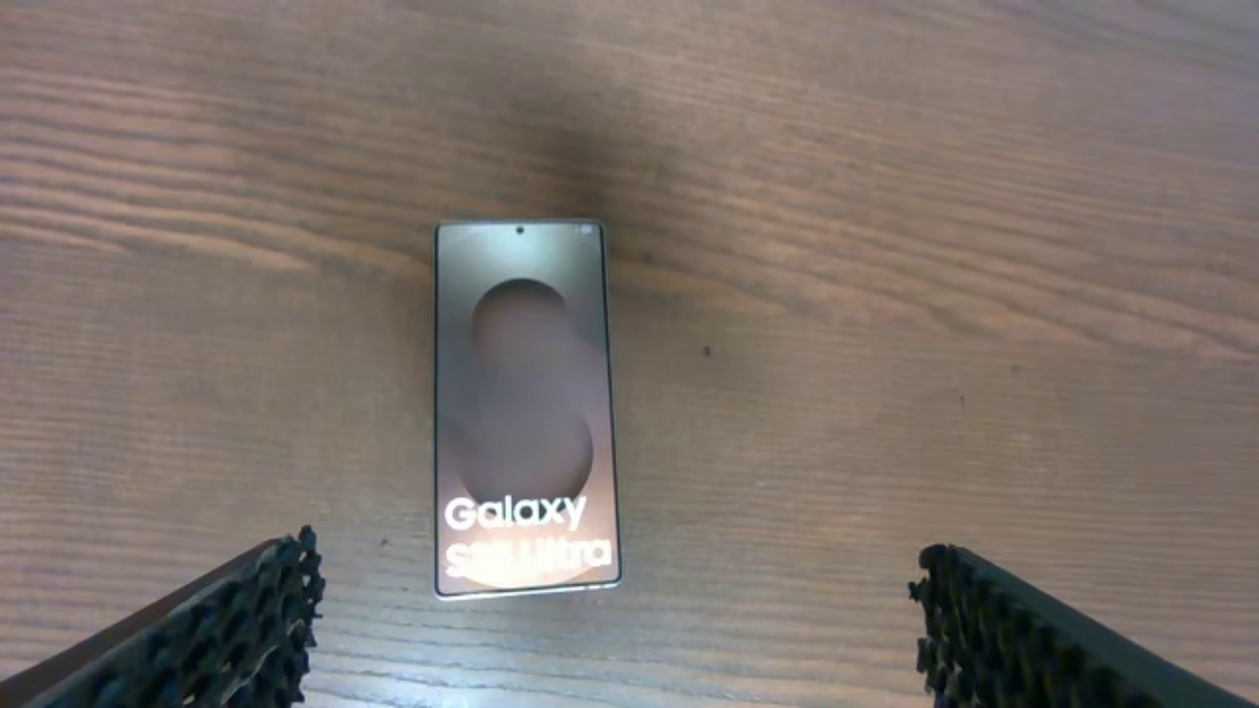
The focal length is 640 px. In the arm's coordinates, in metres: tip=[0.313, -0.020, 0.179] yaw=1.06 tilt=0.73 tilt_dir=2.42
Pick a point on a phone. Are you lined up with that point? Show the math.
Phone: at (526, 522)
Going straight down, the gripper lands at: (551, 543)
Error right in the picture ≈ -0.011 m
Error up in the picture ≈ 0.008 m
Picture right, in the arm's axes = (cos(yaw), sin(yaw)) = (cos(1.06), sin(1.06)) = (0.489, 0.872)
Picture up, in the arm's axes = (-sin(yaw), cos(yaw)) = (-0.872, 0.489)
Move = error right * picture right + error up * picture up = -0.011 * (0.489, 0.872) + 0.008 * (-0.872, 0.489) = (-0.012, -0.006) m
New position = tip + move = (0.313, -0.020) + (-0.012, -0.006) = (0.301, -0.026) m
Distance to move = sqrt((-0.012)^2 + (-0.006)^2) = 0.013 m
Lined up (within 0.02 m)? 0.013 < 0.02, so yes
